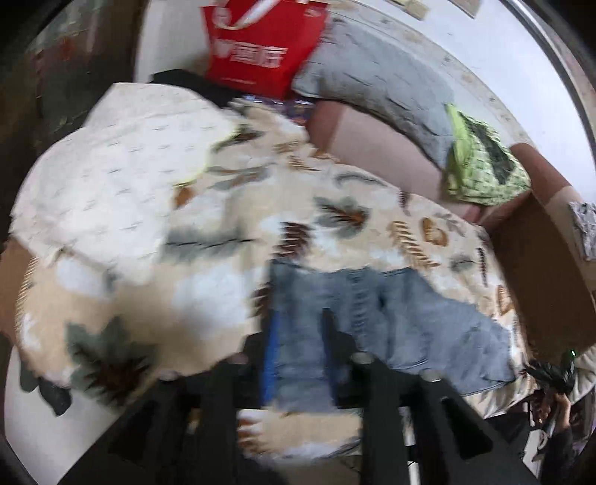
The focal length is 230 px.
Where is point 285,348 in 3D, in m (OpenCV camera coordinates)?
(-0.013, 0.100, 0.235)

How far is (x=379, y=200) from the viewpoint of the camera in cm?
56.1

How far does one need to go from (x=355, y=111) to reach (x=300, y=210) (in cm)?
44.0

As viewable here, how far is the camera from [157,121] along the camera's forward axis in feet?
1.050

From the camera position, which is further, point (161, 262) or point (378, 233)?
point (378, 233)

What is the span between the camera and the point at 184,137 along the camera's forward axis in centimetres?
35.1

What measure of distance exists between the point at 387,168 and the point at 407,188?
109 mm

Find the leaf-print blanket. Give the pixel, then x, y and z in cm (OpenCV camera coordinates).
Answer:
(209, 291), at (-10.5, 4.1, 25.6)

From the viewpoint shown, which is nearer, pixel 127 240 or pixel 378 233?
pixel 127 240

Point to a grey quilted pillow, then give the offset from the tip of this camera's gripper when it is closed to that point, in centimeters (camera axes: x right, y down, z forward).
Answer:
(380, 86), offset (24.6, -53.7, 37.5)

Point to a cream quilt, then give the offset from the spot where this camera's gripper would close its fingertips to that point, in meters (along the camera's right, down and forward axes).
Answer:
(112, 164), offset (-0.283, -0.175, 0.113)

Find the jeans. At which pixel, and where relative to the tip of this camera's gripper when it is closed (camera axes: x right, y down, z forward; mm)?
(376, 321), offset (110, 55, 164)

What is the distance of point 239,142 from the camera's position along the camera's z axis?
1.625 feet

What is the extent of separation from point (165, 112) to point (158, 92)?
0.311 ft

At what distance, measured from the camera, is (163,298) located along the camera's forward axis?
9.06 inches

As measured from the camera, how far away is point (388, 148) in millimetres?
643

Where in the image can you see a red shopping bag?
(261, 45)

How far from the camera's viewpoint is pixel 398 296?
0.363 m

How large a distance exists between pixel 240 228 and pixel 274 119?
0.440 m

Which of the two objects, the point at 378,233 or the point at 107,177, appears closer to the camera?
the point at 107,177

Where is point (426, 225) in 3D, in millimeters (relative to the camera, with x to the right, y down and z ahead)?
(378, -91, 592)

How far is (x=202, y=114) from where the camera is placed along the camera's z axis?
0.377 meters
